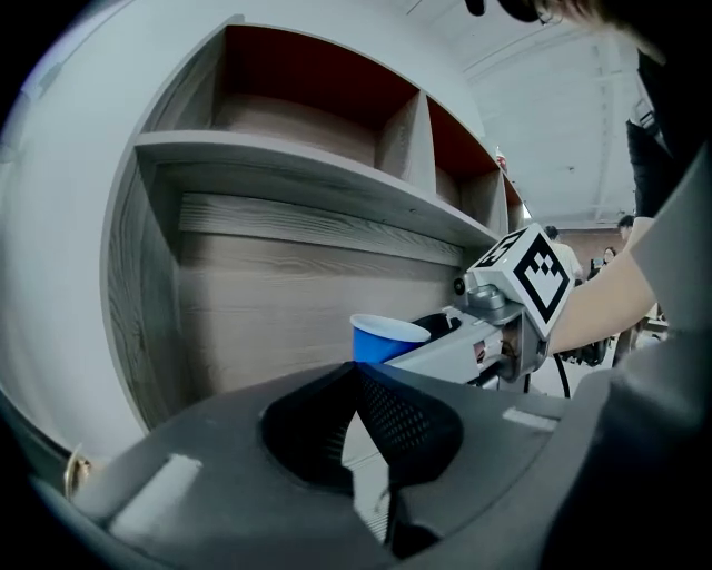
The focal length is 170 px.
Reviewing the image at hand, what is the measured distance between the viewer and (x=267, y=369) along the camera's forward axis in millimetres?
235

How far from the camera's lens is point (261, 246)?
0.219 metres

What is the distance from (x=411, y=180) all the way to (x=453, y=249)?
0.853 ft

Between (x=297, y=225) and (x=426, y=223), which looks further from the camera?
(x=426, y=223)

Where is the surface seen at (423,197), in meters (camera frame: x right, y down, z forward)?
(0.078, -0.098, 0.175)

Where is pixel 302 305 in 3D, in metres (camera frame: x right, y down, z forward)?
(-0.084, 0.037, 0.254)

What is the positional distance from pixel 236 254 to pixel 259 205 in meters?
0.075

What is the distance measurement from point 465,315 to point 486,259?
2.39 inches

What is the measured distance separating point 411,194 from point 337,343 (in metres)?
0.256

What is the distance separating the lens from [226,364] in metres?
0.205

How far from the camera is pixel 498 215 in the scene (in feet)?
1.104

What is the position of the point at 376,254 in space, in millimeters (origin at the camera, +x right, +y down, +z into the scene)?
(38, -51, 303)

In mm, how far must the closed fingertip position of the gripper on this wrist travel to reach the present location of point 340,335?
187

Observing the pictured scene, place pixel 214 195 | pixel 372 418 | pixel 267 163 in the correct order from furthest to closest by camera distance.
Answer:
1. pixel 214 195
2. pixel 267 163
3. pixel 372 418

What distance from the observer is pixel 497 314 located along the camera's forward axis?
103mm

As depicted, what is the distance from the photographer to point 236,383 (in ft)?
0.695

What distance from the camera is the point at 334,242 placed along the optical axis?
0.259m

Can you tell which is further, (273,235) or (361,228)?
(361,228)

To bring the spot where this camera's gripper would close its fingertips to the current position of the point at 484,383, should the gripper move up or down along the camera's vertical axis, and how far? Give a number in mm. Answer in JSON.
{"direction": "down", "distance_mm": 40}

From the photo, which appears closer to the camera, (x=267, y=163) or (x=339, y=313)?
(x=267, y=163)

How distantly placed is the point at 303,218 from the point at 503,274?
242mm

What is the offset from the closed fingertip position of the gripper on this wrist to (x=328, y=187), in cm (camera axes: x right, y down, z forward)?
(-3.8, -15.7, 5.9)

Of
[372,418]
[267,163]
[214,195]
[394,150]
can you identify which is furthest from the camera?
[394,150]

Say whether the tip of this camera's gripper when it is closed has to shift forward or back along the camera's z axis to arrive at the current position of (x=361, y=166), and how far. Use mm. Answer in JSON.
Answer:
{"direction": "forward", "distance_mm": 28}

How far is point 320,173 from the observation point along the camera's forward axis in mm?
140

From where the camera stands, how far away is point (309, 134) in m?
0.232

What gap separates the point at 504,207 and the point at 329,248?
1.447 feet
